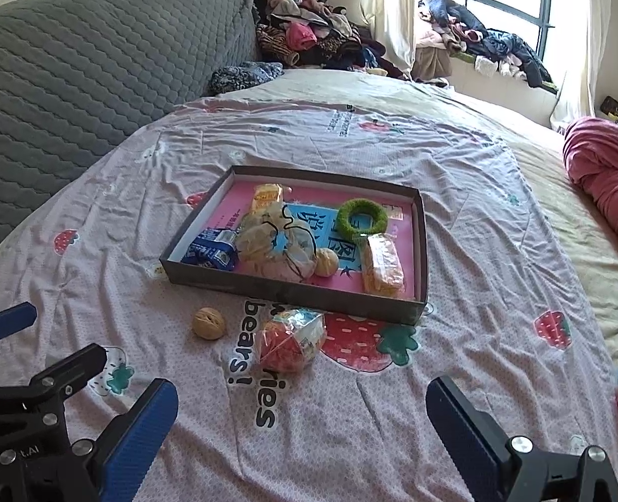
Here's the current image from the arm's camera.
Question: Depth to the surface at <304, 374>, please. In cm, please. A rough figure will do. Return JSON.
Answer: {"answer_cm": 26}

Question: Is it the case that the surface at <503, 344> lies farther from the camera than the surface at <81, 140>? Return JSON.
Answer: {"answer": false}

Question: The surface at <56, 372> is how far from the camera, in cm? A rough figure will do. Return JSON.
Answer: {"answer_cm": 10}

